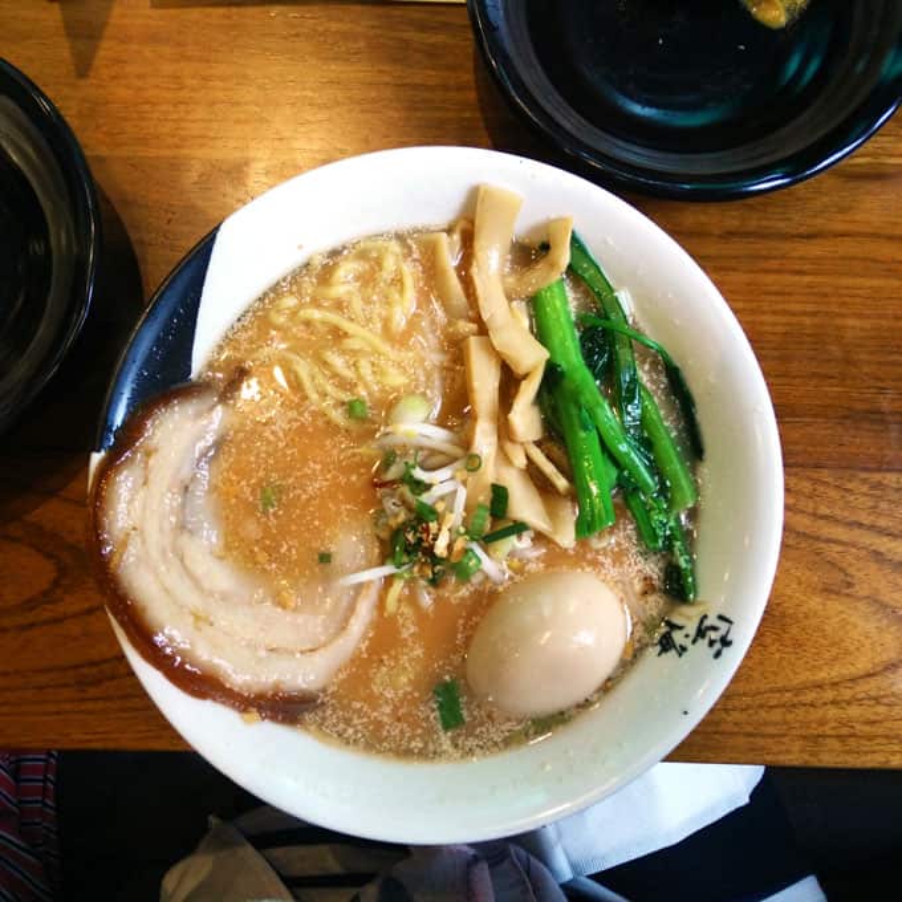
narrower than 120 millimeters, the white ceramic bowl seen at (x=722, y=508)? no
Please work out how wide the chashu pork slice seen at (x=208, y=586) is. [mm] 81
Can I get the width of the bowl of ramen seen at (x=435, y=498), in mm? 217
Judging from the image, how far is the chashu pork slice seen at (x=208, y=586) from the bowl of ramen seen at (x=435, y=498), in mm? 77
